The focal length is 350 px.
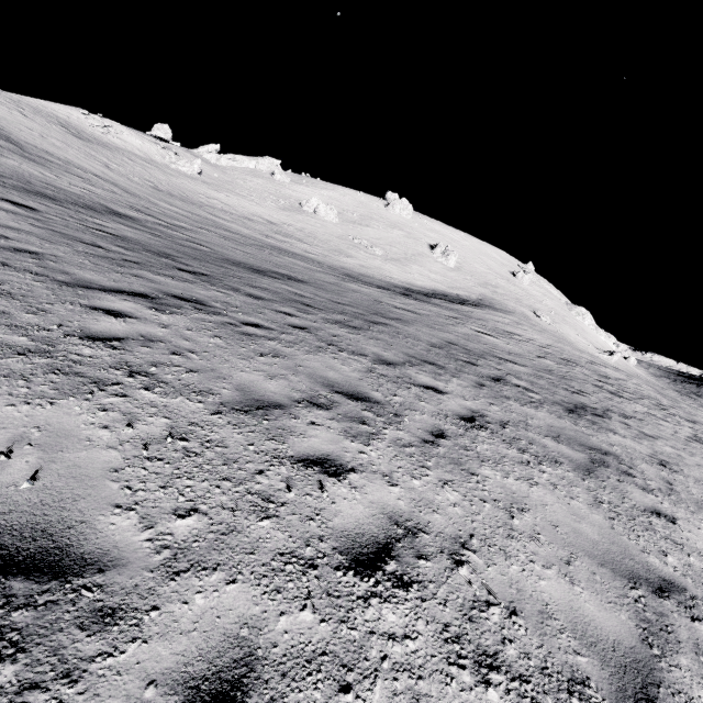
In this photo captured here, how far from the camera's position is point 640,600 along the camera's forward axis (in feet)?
11.7

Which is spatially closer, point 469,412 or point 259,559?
point 259,559

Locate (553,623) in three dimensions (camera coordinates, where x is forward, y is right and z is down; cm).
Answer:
(290, 167, 225)

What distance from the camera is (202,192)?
46.2 meters

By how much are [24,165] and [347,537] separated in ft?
81.5

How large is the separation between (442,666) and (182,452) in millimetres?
2517

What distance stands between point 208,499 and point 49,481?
1.04 meters

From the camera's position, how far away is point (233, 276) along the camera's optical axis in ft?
37.4

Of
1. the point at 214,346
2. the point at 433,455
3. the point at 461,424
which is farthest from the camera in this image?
the point at 461,424

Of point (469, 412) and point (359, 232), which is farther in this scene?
point (359, 232)

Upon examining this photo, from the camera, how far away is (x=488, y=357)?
12.8m

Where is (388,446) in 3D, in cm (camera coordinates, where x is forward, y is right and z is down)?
(448, 47, 121)

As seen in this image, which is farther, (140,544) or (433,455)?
(433,455)

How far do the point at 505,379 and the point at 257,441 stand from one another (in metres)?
8.87

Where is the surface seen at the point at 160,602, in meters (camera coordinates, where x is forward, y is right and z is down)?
(2.01, -1.09, 1.43)

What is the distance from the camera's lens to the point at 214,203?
4369cm

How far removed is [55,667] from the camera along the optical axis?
1617 mm

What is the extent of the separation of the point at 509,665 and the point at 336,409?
3107 millimetres

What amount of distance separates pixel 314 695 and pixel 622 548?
432 cm

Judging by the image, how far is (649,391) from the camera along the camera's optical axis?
70.7 feet

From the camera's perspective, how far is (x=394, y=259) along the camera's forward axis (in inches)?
2216

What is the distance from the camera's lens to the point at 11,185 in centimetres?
1264

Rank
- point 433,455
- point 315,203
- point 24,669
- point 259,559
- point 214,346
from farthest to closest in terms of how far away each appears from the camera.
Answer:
1. point 315,203
2. point 214,346
3. point 433,455
4. point 259,559
5. point 24,669
